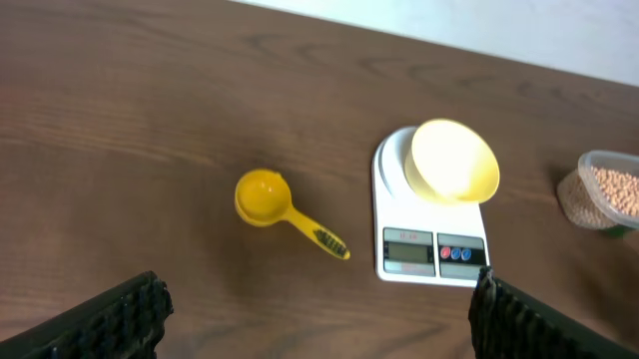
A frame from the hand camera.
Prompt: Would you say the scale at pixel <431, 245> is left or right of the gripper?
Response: Right.

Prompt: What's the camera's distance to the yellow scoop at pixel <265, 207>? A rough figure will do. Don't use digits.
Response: Thirty-eight centimetres.

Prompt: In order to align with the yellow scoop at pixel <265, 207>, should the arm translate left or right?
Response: Left.

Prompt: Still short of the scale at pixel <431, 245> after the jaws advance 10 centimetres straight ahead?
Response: Yes.

